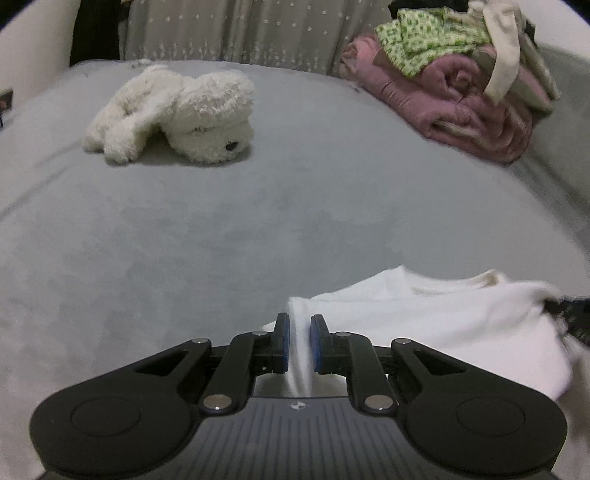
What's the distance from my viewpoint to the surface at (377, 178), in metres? 0.398
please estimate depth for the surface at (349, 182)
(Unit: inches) 14.5
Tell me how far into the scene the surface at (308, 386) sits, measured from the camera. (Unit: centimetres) 14.5
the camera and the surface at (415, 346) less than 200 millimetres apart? Yes.
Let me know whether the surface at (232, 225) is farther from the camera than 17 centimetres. Yes.
